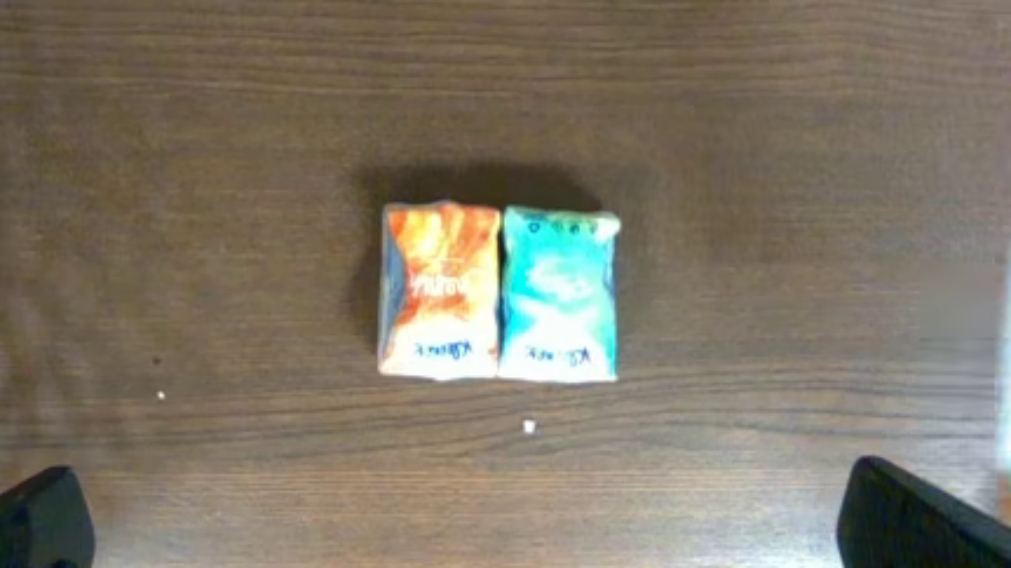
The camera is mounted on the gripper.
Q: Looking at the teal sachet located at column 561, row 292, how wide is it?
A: It's about 4.9 centimeters across.
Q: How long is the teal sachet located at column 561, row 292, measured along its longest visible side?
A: I make the teal sachet located at column 561, row 292 about 7.3 centimeters.
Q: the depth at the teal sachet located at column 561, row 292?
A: 32.6 centimeters, roughly.
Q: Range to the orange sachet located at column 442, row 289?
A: It's 32.8 centimeters away.
